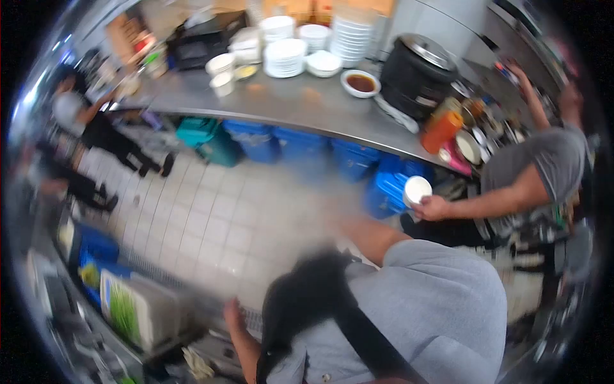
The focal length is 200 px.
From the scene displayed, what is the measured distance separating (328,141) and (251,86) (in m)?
0.499

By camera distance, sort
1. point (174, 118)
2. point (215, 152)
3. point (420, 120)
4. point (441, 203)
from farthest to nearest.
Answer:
1. point (215, 152)
2. point (174, 118)
3. point (420, 120)
4. point (441, 203)

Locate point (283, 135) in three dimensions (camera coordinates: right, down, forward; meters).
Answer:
(-0.131, -0.320, 1.071)

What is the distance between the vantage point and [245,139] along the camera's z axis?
3.707 ft

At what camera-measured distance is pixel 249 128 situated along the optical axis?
3.292 feet

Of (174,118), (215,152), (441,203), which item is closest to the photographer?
(441,203)

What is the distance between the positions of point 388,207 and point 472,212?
59.1 cm

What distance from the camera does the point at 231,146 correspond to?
1.262 m

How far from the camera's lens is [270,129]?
1.016 metres

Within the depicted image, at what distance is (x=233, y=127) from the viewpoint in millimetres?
1009

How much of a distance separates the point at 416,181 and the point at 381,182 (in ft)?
1.019

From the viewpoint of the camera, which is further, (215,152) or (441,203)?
(215,152)

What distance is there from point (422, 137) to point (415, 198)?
0.313 meters

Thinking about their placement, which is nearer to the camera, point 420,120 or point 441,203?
point 441,203

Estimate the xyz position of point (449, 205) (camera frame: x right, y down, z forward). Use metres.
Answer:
(0.456, 0.041, 0.512)

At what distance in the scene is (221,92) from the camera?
2.665ft

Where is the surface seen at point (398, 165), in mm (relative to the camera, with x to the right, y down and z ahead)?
(502, -151, 993)

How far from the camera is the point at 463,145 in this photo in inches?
25.41

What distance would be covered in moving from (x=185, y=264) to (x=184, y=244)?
0.167 metres

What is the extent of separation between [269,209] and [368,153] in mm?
821

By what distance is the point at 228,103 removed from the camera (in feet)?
2.811

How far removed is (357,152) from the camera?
3.410 feet
